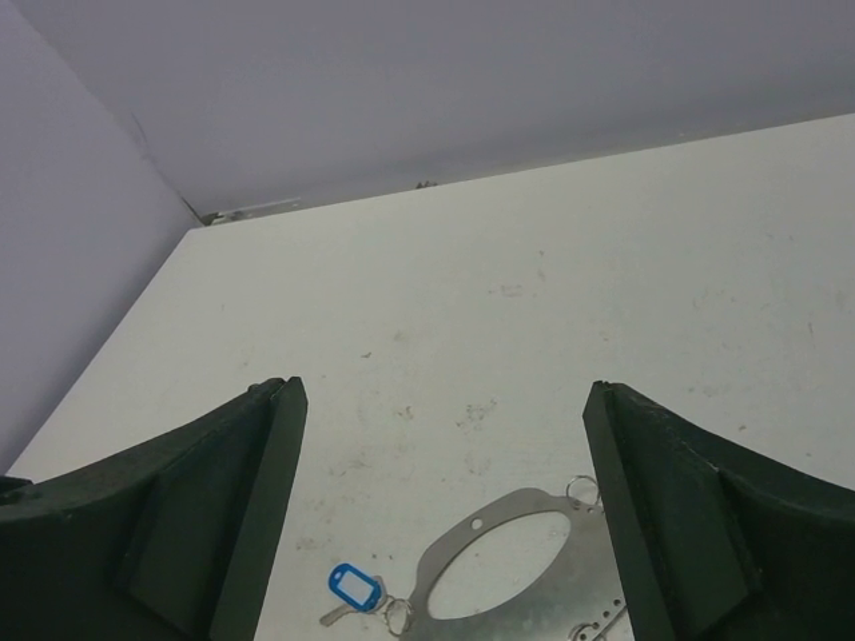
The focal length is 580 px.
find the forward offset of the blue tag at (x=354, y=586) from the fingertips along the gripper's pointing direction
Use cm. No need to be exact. Still 4 centimeters.
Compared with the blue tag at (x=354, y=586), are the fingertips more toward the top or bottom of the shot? The fingertips are closer to the top edge than the blue tag at (x=354, y=586).
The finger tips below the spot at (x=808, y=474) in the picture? No.
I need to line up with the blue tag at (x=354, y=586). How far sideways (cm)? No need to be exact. Best guess: 7 centimeters to the left.
